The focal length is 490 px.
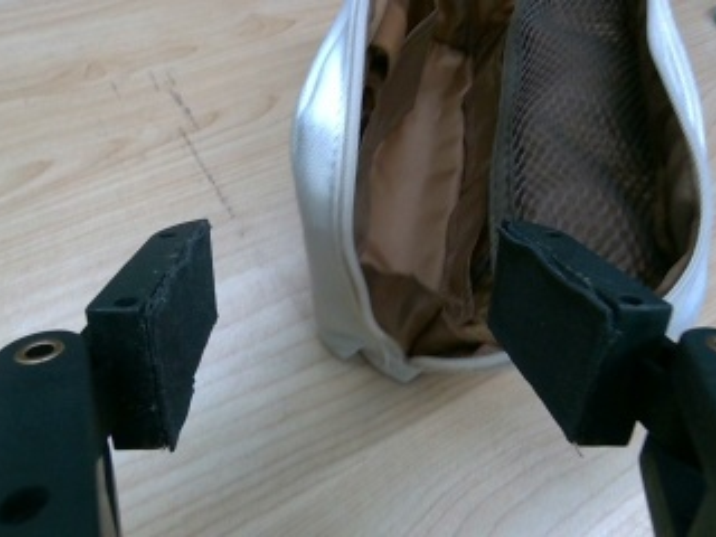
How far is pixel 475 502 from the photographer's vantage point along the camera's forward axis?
0.163 metres

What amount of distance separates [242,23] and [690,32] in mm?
326

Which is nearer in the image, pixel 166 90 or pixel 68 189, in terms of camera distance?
pixel 68 189

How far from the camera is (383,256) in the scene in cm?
20.3

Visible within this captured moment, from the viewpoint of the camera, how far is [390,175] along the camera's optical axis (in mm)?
232

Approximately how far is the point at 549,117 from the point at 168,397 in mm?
169

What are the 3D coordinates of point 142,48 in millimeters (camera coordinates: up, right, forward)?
(123, -121, 260)

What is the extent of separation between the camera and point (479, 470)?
6.66 inches

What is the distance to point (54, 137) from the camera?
21.4 centimetres

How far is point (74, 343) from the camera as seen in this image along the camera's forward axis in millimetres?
68

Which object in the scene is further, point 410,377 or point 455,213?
point 455,213

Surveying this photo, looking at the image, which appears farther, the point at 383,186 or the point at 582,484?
the point at 383,186

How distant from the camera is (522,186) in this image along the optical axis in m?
0.175

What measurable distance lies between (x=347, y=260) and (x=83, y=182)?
0.477 ft

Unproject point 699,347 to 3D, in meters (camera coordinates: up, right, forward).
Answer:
(-0.011, 0.047, 0.070)

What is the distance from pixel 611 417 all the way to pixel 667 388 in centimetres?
1.1

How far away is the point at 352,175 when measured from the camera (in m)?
0.115
